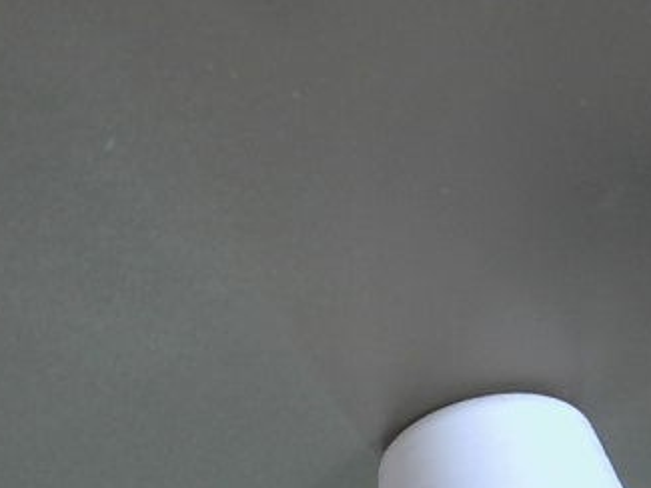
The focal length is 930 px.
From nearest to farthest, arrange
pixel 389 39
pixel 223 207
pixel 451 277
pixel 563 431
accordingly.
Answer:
pixel 389 39 < pixel 223 207 < pixel 451 277 < pixel 563 431

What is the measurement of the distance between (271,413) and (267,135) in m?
0.090

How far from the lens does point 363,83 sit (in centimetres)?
15.5

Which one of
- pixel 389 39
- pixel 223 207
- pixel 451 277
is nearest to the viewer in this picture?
pixel 389 39

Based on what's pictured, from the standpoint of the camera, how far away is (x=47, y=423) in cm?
22.2

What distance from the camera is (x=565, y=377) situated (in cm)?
23.3

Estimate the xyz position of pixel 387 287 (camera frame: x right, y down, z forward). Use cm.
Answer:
(1.3, 0.9, 19.7)

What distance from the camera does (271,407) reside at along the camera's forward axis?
0.227m

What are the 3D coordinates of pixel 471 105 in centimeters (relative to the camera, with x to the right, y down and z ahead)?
(2.5, -2.4, 16.1)

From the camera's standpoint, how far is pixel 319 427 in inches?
9.32

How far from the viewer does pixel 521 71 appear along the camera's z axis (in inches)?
6.15

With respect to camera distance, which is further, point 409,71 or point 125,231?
point 125,231

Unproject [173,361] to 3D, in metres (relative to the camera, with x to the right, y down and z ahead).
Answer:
(-0.033, 0.026, 0.209)

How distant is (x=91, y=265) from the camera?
182 millimetres

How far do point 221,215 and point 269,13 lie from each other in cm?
4.5

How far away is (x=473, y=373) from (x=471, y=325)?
0.067 feet

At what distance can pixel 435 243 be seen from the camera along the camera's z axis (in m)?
0.187

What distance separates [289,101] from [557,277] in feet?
0.257

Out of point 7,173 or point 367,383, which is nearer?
point 7,173

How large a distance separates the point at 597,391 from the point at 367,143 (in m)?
0.113

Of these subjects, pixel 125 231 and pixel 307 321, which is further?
pixel 307 321

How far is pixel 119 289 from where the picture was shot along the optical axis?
0.617 ft

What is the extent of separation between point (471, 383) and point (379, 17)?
4.45 inches
